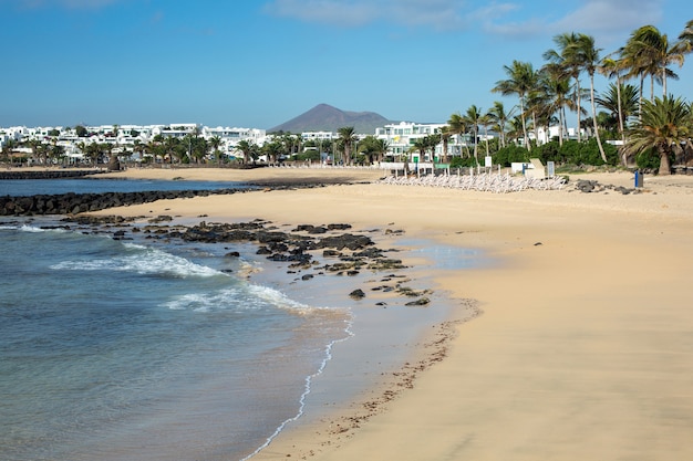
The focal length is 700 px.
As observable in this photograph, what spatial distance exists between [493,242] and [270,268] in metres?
5.87

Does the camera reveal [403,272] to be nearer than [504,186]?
Yes

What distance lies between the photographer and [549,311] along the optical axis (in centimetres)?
967

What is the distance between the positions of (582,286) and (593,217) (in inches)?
444

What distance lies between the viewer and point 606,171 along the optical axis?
46469mm

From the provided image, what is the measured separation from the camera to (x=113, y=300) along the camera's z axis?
44.1 ft

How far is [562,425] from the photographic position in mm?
5297

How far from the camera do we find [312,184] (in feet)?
224

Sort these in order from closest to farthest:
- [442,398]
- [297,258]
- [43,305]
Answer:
[442,398], [43,305], [297,258]

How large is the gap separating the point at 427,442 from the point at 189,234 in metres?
20.7

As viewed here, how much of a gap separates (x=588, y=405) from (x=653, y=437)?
0.80 meters

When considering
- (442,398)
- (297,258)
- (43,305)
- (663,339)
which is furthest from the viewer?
(297,258)

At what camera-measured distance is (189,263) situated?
17812mm

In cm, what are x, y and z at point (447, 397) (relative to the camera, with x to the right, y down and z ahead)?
(90, 148, 617)

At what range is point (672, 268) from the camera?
12.5m

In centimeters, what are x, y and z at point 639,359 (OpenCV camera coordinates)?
(295, 130, 701)

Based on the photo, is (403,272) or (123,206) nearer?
(403,272)

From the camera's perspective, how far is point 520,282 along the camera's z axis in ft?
40.0

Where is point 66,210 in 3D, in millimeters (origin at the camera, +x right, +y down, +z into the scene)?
(-15935, -1136, 39688)

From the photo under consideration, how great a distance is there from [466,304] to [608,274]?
322 centimetres

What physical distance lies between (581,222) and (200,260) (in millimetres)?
11150

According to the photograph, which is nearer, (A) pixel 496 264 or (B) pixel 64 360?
(B) pixel 64 360

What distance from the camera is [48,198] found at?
4419cm
